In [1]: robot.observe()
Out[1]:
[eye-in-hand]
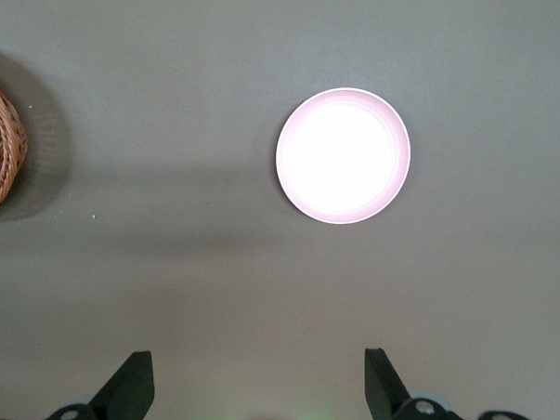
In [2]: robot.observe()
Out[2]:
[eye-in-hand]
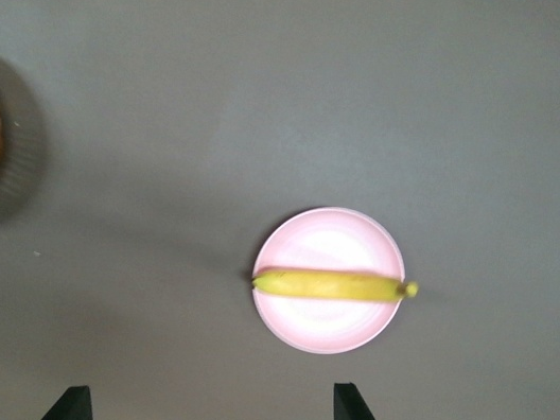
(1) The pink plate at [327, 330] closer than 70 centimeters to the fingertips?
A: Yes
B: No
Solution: A
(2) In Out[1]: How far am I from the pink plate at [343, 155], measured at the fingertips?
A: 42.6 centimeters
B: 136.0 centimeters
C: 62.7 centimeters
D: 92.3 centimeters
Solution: A
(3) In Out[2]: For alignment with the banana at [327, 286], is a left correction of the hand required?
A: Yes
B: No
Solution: B
